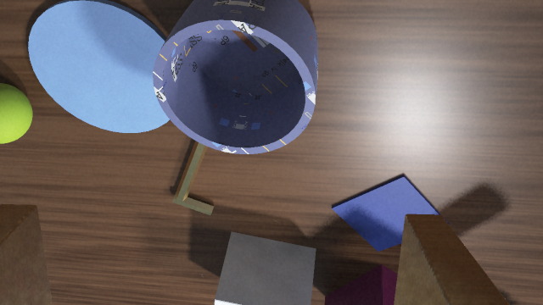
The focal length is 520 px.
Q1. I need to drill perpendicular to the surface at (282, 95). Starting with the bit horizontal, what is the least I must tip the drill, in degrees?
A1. 6

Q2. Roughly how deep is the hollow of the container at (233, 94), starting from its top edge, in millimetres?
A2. 46

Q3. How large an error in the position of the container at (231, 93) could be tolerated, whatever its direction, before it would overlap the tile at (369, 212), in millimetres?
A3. 99

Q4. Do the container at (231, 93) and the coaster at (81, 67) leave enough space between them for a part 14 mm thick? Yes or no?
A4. no

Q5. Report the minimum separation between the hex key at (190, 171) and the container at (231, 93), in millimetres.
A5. 36

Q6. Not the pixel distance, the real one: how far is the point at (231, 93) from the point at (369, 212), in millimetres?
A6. 141

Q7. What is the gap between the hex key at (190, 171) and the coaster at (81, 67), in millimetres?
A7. 20

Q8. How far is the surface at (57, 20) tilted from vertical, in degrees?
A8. 90

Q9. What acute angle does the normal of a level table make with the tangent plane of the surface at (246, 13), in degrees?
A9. 1

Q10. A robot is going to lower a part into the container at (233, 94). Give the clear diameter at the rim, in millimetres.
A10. 74

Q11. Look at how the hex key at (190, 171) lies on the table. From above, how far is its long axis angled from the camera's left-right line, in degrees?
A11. 69

